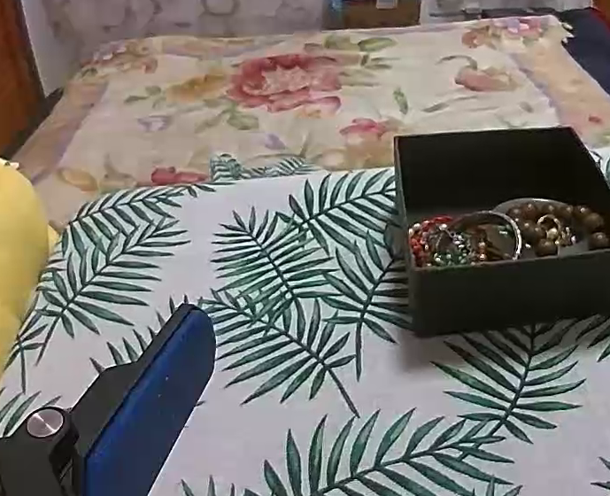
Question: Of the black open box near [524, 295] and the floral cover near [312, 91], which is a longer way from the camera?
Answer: The floral cover

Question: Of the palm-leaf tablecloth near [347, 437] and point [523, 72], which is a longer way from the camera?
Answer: Point [523, 72]

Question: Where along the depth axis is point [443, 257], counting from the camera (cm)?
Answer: Approx. 33 cm

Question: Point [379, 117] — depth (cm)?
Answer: Approx. 105 cm

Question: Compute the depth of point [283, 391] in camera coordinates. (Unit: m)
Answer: Approx. 0.29 m

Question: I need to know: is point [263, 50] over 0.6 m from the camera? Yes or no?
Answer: Yes

